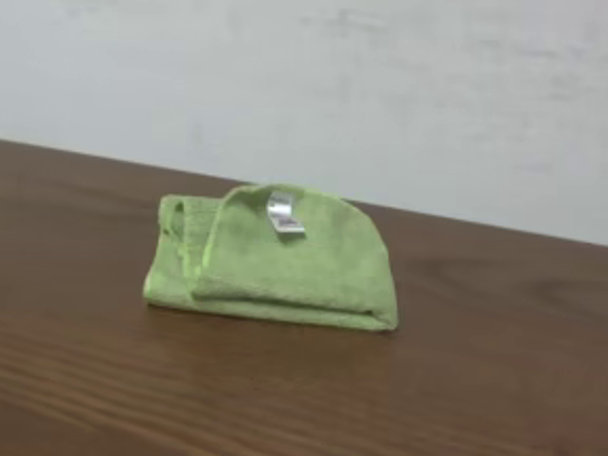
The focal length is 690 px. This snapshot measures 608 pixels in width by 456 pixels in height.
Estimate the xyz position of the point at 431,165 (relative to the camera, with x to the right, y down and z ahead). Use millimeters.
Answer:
(116, -56, 649)

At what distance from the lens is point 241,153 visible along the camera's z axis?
692mm

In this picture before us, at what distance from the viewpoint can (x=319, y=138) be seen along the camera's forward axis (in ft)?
2.187

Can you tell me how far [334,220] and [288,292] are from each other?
0.086 meters

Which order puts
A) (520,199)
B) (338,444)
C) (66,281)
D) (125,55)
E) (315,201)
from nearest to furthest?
(338,444), (66,281), (315,201), (520,199), (125,55)

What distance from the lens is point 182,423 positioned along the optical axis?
356 millimetres

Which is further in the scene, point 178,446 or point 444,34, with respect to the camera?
point 444,34

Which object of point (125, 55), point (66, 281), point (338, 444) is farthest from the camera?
point (125, 55)

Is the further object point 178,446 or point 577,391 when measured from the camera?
point 577,391

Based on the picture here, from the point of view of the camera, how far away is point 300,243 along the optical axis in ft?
1.605

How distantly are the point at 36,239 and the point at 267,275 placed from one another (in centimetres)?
19.9

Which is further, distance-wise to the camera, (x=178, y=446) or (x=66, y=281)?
(x=66, y=281)

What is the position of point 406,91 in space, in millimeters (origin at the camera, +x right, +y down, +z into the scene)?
(90, -120, 631)

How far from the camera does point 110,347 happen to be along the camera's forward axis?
0.410 m

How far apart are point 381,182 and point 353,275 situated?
214 mm

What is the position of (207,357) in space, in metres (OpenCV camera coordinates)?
(-0.059, 0.079, 0.410)

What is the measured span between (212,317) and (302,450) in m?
0.131

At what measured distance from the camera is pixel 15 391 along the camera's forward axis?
365mm

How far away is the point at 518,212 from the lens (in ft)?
2.117

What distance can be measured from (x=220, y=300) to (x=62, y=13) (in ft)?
1.315

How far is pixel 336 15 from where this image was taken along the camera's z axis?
2.041 feet

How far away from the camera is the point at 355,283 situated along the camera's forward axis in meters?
0.464

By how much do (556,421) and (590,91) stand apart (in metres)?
0.317
